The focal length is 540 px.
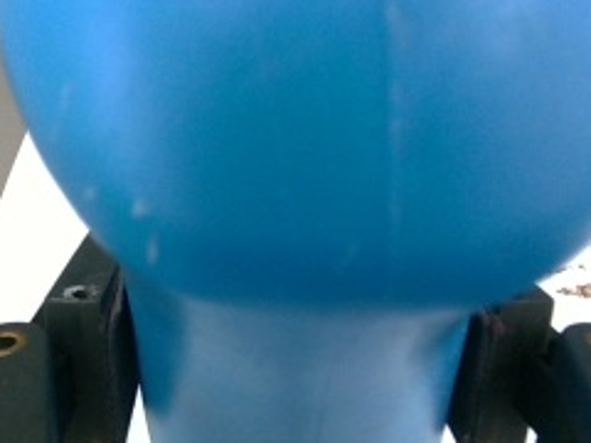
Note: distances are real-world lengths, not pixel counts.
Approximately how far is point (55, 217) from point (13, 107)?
1.446 metres

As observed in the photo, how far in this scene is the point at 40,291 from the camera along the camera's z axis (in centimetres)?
20.2

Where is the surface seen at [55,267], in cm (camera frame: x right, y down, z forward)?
(-10.0, 1.9, 21.1)

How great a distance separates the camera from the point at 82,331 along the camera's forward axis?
0.225 feet

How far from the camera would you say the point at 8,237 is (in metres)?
0.222

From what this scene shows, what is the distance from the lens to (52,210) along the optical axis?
23.6cm

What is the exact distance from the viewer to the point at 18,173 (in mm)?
252

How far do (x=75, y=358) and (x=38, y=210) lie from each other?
19.0 cm

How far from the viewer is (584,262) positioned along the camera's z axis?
0.230 metres

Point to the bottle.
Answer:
[331, 109]

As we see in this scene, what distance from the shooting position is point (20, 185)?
24.6 cm

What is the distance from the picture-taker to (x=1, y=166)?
1.264 m

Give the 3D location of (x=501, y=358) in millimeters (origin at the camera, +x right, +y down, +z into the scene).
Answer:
(28, 19, 78)
